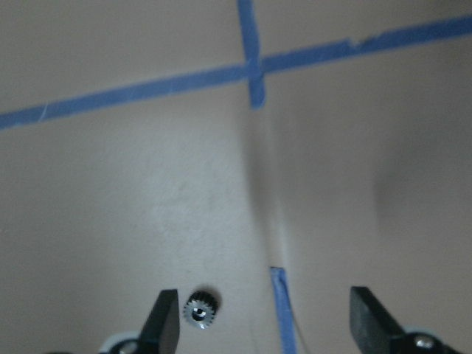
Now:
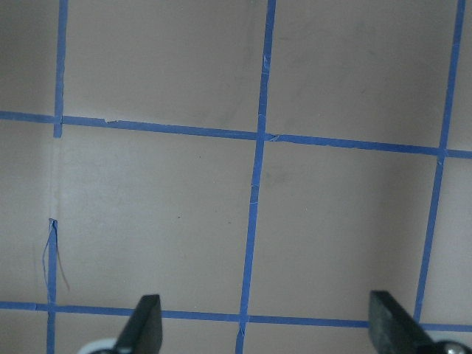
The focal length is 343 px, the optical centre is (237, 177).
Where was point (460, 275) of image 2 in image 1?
out of view
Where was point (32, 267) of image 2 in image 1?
out of view
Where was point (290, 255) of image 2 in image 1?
out of view
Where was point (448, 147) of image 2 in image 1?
out of view
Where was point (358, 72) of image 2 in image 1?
out of view
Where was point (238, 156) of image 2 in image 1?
out of view
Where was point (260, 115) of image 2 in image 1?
out of view
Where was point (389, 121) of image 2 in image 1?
out of view
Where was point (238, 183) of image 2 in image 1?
out of view
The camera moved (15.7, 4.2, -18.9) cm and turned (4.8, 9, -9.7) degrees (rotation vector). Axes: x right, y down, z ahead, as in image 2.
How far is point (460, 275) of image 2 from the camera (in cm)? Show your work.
Match in image 1: out of view, so can't triangulate
Depth by eye: about 46.6 cm
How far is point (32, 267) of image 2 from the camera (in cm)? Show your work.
Match in image 1: out of view, so can't triangulate
Depth by eye: about 43.1 cm
